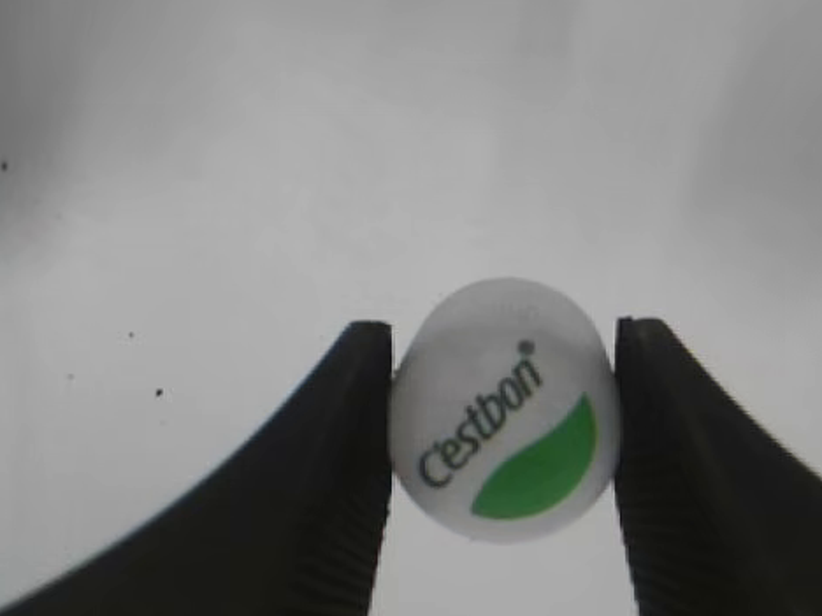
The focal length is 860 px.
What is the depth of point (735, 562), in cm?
6.7
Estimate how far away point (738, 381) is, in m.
0.170
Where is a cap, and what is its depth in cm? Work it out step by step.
Position in the image: (503, 409)
Opposite edges: (504, 279), (504, 541)
Size in pixels = 541 - 279 = 262 px
Actual size ≈ 3.4 cm
Distance from the camera = focal length · actual size / size in pixels = 860 · 3.4 / 262 = 11.2 cm
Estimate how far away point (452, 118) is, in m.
0.163
